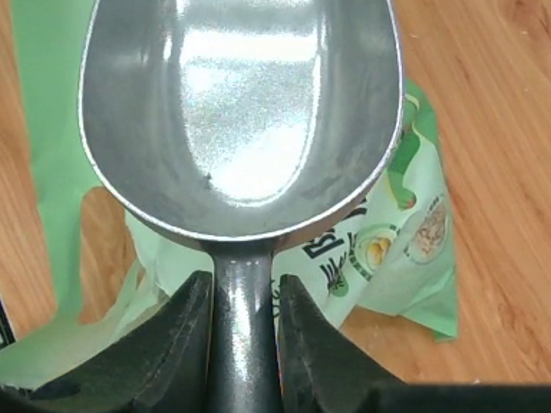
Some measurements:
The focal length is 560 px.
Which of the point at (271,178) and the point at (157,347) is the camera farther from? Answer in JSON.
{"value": "point at (271,178)"}
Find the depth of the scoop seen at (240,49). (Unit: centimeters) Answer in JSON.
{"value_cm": 17}
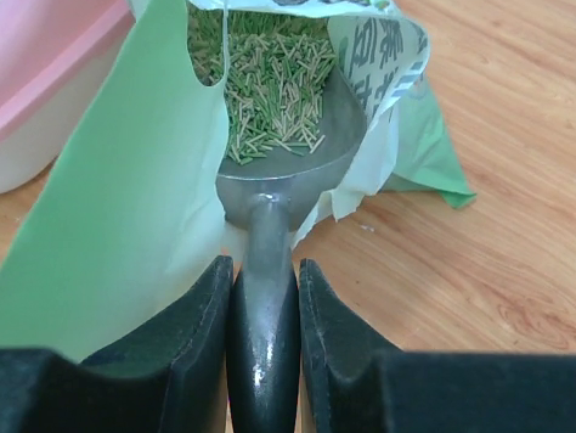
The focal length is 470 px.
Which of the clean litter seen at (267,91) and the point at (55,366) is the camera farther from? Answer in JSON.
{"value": "clean litter seen at (267,91)"}
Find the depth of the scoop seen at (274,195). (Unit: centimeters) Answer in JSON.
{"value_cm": 17}
